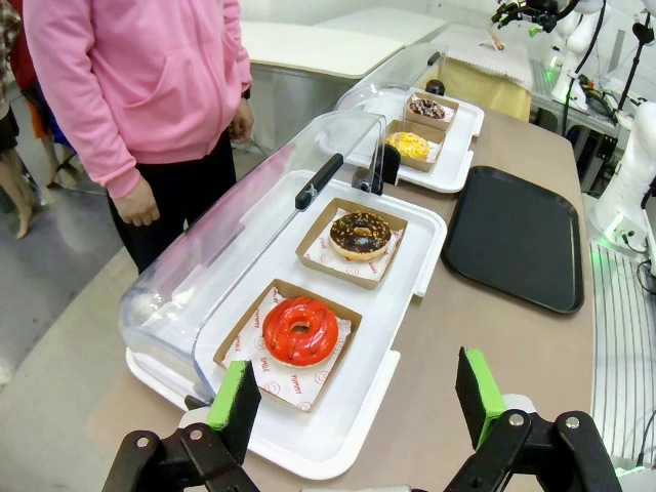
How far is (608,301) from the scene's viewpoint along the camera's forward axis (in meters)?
0.687

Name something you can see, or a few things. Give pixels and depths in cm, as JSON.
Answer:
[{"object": "red donut", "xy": [299, 330], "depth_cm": 45.4}, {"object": "tray", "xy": [513, 236], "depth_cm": 62.4}, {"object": "paper liner", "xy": [292, 382], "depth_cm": 42.6}]

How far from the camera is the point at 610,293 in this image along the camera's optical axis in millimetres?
705

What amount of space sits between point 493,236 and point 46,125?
7.085 feet

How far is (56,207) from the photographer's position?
1939 millimetres

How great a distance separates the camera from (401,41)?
1.598 meters

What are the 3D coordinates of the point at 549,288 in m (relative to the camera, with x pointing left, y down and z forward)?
(-0.371, 0.062, 0.543)

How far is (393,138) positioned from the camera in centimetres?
77.3

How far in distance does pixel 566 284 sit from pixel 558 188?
309 millimetres

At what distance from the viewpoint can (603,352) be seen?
599mm

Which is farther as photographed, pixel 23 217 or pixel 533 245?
pixel 23 217

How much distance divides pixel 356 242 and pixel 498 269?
24.2 cm

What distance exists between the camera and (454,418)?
400mm

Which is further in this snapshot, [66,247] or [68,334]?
[66,247]

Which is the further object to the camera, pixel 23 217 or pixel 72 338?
pixel 23 217

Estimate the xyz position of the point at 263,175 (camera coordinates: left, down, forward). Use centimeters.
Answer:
(7.3, -8.6, 41.2)

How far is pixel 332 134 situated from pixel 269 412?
14.09 inches

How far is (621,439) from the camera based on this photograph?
46.5 cm
